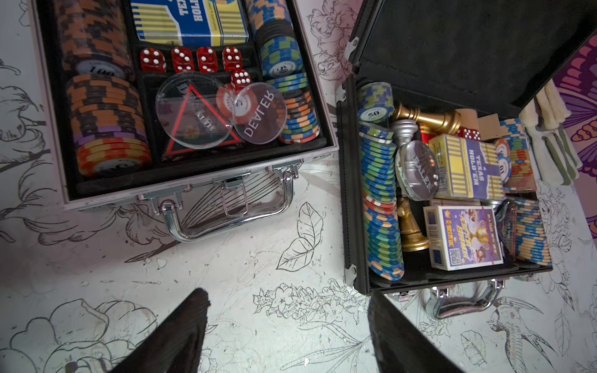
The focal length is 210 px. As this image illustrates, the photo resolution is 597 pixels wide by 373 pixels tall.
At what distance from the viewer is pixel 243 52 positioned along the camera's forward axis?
0.669ft

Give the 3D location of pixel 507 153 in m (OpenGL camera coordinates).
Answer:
(0.289, 0.037, -0.276)

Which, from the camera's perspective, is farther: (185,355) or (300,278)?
(300,278)

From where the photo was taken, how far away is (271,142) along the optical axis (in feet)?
0.627

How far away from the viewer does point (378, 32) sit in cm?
21.0

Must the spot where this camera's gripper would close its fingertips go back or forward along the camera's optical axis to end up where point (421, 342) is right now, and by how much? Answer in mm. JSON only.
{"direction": "back", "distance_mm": 31}

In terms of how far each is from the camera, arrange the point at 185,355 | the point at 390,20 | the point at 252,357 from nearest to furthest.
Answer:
the point at 185,355 → the point at 252,357 → the point at 390,20

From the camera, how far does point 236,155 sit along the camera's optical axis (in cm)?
15.9

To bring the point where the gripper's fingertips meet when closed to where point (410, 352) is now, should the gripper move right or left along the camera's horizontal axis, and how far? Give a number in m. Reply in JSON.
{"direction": "right", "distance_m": 0.037}

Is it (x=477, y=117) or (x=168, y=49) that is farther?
(x=477, y=117)

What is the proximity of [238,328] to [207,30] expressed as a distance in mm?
241

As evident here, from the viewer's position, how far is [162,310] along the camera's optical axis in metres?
0.159

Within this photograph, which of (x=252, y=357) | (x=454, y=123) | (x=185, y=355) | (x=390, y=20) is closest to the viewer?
(x=185, y=355)

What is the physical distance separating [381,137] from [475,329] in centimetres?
25.6

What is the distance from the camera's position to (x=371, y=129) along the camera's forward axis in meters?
0.211

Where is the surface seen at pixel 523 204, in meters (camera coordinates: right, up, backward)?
(0.300, -0.026, -0.268)

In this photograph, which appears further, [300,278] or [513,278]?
[513,278]

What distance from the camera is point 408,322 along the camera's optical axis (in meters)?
0.073

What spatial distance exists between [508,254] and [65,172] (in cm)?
44.2

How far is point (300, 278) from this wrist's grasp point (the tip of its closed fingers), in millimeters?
108

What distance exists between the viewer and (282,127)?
0.606 feet

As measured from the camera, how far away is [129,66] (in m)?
0.153

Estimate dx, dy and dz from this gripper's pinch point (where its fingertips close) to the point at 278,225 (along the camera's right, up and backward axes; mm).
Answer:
(-11, 12, -104)

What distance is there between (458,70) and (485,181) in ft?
0.422

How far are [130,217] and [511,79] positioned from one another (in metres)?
0.458

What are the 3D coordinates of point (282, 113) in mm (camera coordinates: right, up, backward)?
(-6, 57, -185)

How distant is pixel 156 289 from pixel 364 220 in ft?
0.587
